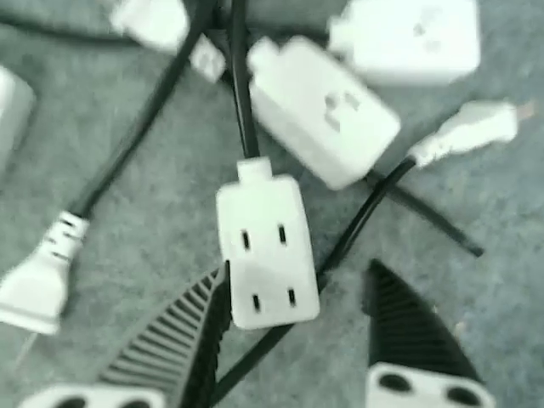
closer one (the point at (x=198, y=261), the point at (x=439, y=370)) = point at (x=439, y=370)
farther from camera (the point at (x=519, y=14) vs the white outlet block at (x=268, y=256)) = point at (x=519, y=14)
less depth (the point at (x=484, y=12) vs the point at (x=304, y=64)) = point at (x=304, y=64)
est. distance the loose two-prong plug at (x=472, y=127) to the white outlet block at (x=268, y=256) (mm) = 91
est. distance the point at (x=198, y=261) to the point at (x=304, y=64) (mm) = 80
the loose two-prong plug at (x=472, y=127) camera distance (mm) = 144
